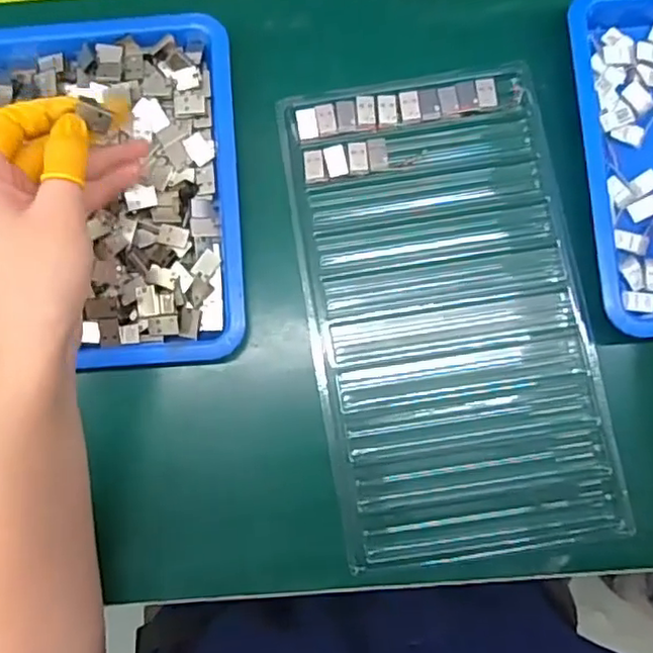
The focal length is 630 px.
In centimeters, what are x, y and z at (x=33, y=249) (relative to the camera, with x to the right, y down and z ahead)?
(-12.9, -3.4, 26.7)

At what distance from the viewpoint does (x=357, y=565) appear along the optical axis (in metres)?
0.377

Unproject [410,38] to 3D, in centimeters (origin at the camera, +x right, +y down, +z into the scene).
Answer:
(5.4, -18.9, 41.5)

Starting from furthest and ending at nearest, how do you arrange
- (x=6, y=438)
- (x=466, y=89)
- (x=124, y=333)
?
(x=466, y=89)
(x=124, y=333)
(x=6, y=438)

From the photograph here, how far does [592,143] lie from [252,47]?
223 millimetres

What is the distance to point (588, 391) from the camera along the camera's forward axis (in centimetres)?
39.3

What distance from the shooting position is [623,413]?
0.399 m

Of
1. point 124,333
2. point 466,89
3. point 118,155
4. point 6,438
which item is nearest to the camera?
point 6,438

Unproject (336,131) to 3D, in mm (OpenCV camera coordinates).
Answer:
(5, -124, 400)

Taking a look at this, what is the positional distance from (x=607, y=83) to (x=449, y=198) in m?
0.123

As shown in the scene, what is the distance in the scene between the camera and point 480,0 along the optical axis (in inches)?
16.52

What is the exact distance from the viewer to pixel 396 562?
380 millimetres

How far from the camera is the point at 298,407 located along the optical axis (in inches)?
15.45

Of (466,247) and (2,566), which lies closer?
(2,566)

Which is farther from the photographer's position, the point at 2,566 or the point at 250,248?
the point at 250,248

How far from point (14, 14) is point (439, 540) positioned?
457 millimetres

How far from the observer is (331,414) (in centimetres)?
38.9

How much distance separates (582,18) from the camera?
0.400m

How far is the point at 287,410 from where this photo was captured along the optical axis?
0.393 m

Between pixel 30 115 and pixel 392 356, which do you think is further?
pixel 392 356

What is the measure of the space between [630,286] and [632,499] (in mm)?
126

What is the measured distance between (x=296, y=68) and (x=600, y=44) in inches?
7.67

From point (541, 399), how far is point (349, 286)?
0.133m
